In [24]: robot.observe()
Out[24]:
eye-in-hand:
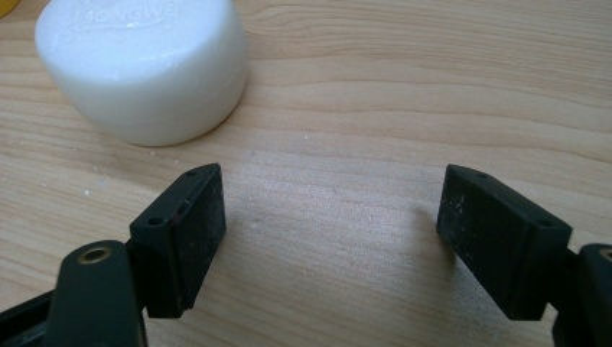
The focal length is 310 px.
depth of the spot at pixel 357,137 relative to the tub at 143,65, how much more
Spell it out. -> Three centimetres.
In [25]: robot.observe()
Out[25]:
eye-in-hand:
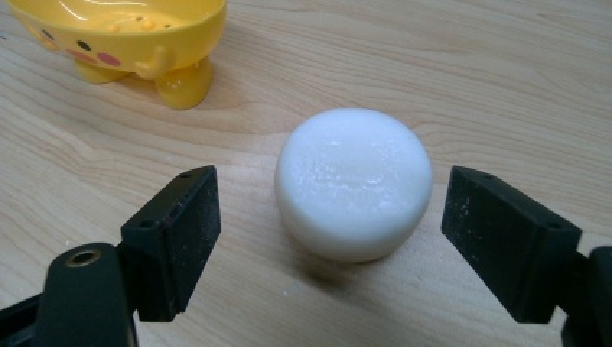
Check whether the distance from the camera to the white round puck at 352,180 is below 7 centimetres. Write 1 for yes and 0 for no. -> 0
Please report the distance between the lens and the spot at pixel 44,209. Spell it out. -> Sixteen centimetres.
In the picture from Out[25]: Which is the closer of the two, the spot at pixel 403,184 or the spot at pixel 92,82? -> The spot at pixel 403,184.
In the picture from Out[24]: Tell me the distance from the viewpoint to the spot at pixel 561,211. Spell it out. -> Eleven centimetres.
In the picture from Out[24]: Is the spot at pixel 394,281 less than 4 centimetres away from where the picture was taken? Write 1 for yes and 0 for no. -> 0
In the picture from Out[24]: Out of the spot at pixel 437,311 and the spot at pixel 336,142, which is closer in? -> The spot at pixel 437,311.
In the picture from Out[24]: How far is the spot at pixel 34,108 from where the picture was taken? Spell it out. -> Thirteen centimetres.
